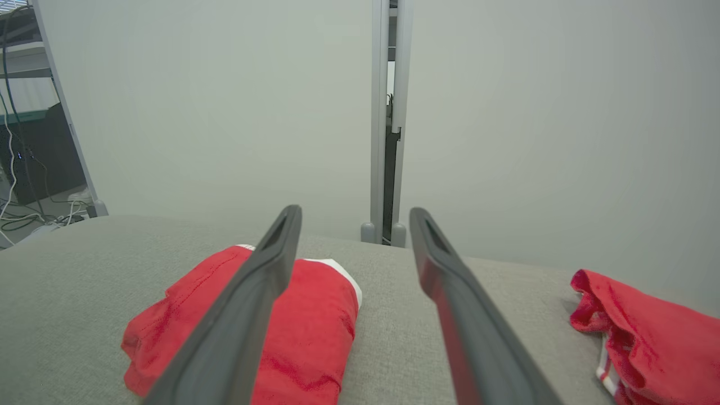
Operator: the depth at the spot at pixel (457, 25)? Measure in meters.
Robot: around 0.570 meters
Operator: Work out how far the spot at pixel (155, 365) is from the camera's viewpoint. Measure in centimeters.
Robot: around 17.6 centimeters
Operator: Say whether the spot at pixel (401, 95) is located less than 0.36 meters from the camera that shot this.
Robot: no
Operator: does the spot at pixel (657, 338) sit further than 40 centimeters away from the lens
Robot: no
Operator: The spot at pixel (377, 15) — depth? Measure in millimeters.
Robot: around 592 millimeters
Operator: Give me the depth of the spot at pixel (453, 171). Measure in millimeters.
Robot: around 687 millimeters
